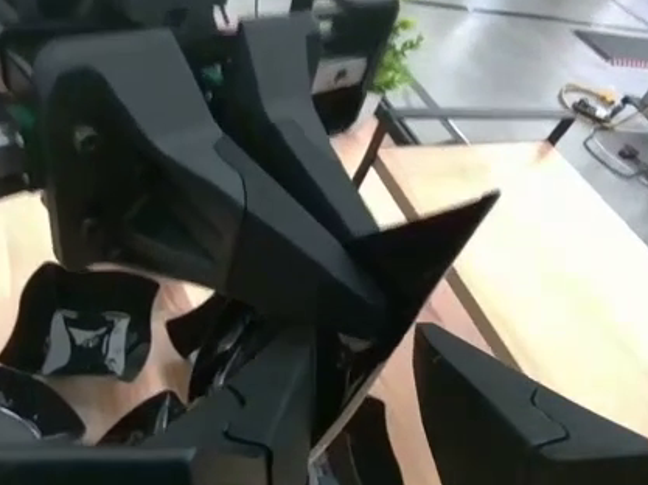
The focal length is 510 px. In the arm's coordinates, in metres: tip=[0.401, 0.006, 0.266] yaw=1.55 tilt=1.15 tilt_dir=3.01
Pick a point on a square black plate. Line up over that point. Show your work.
Square black plate: pixel (432, 254)
Spot straight below the gripper: (366, 338)
Offset right in the image: about 0.005 m
Offset up in the image: about 0.002 m
Image right, in the arm's axes = (cos(yaw), sin(yaw)) = (cos(1.55), sin(1.55)) = (0.021, 1.000)
Image up, in the arm's axes = (-sin(yaw), cos(yaw)) = (-1.000, 0.021)
Move = offset right * image right + offset up * image up = 0.005 * (0.021, 1.000) + 0.002 * (-1.000, 0.021) = (-0.002, 0.005) m
New position = tip + move = (0.401, 0.006) + (-0.002, 0.005) = (0.399, 0.011) m
Length of the move = sqrt((-0.002)^2 + 0.005^2) = 0.005 m
Lined up before moving (within 0.02 m)? 0.005 < 0.02, so yes
